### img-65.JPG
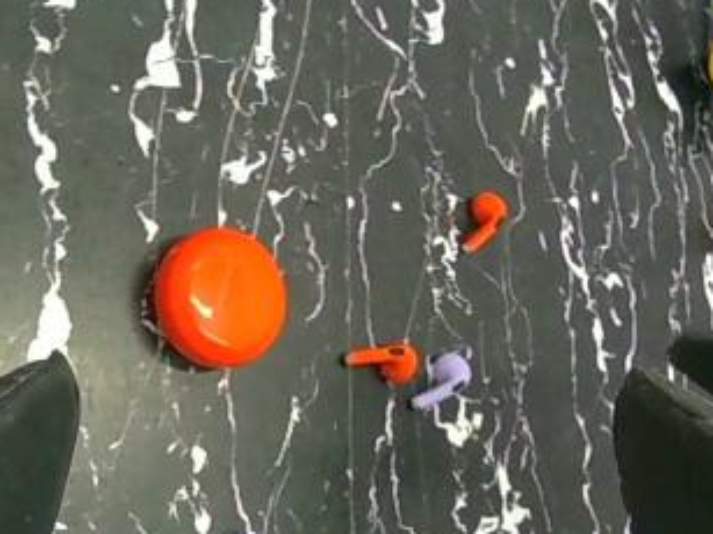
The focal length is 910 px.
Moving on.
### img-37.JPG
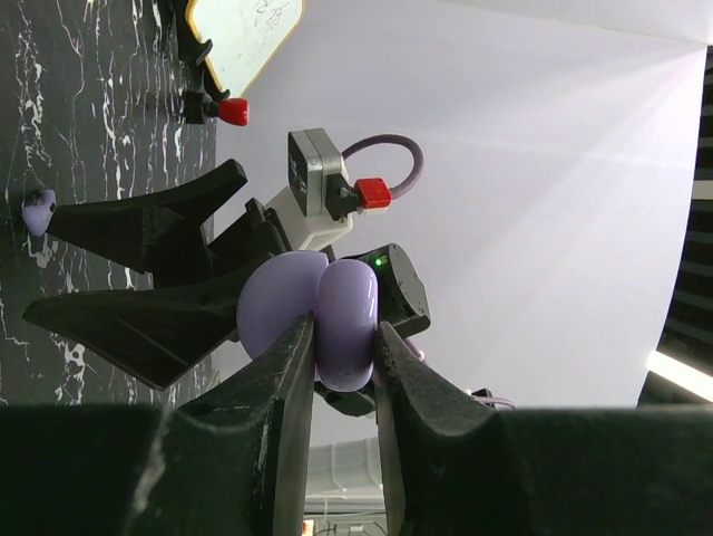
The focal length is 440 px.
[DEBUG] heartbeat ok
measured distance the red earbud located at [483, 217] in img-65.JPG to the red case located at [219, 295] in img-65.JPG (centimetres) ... 16.7
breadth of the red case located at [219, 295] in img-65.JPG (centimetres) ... 4.9
